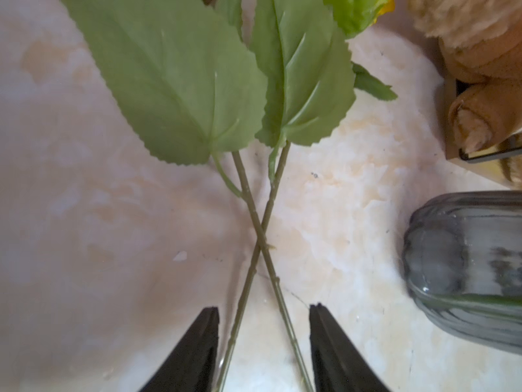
Estimate how far the leafy stem at pixel (275, 287) sits to the left or right of the gripper tips.

right by 0.8 cm

Tell me how much farther the gripper must advance to line up with the leafy stem at pixel (275, 287).

3.1 cm

Up or down relative to the camera picture to get the arm pointing at the big leaf at pixel (184, 78)?

up

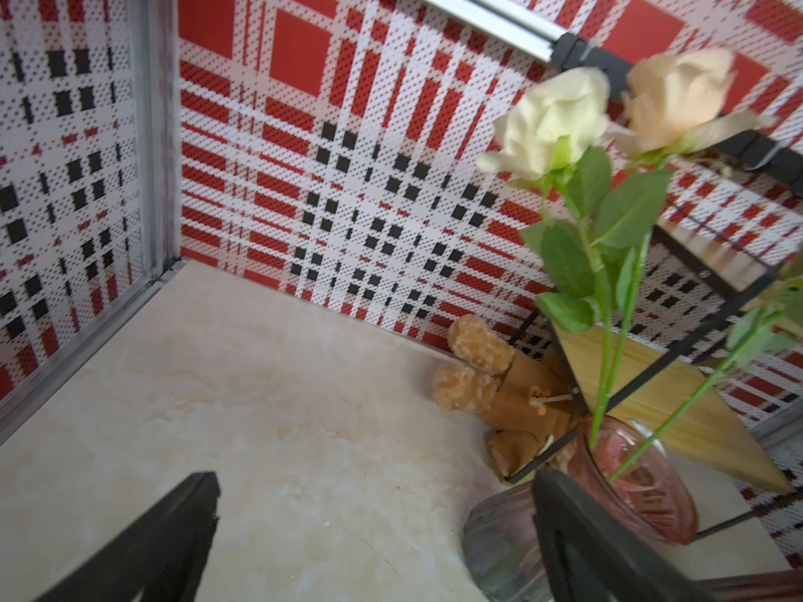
Estimate how far the big leaf at pixel (627, 214) sits to the left or right of the gripper tips.

right by 15.6 cm

Tell me how much farther the gripper must advance to line up with the big leaf at pixel (627, 214).

14.5 cm

Up or down relative to the camera picture to get the arm pointing at the vase at pixel (647, 500)?

down

